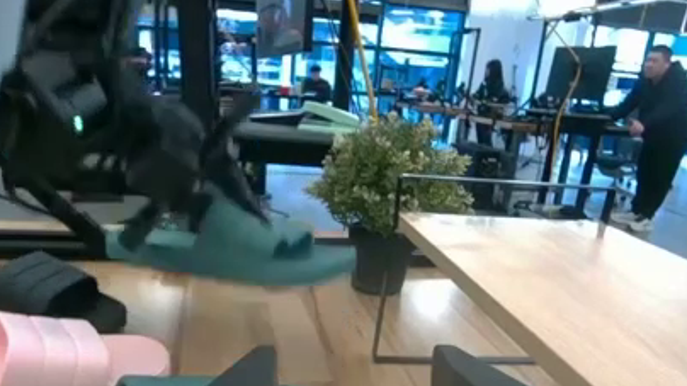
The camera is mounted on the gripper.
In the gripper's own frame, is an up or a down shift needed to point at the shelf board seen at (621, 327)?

down

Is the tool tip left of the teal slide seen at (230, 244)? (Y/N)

N

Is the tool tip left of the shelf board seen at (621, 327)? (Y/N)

Y

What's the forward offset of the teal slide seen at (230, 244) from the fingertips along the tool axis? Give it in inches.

14.3

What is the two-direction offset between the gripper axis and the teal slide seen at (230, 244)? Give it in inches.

3.2 to the left, then 3.7 down

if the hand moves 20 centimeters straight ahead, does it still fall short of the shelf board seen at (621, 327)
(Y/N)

N

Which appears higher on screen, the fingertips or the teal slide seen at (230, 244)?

the teal slide seen at (230, 244)

